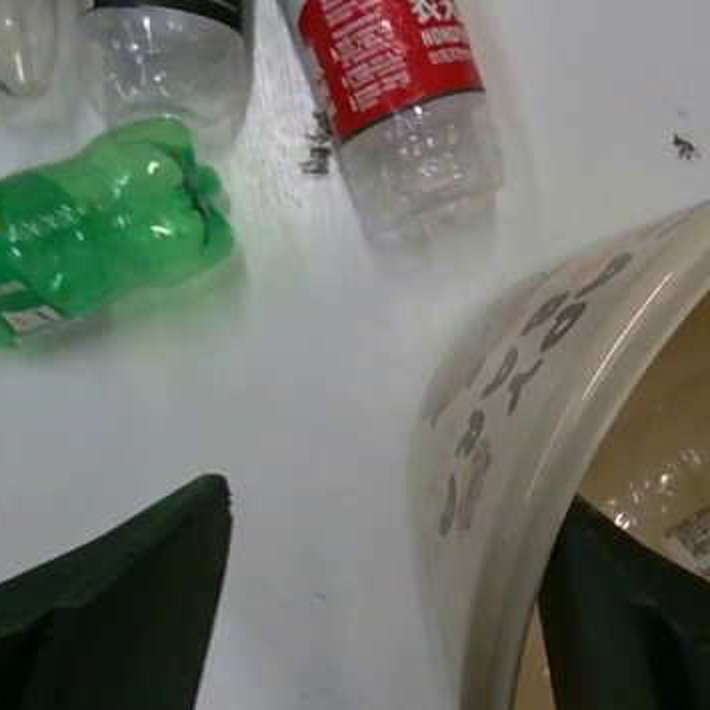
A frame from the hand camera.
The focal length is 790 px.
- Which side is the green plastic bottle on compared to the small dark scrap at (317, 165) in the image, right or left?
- left
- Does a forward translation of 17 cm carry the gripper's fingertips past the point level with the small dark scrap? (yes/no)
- no
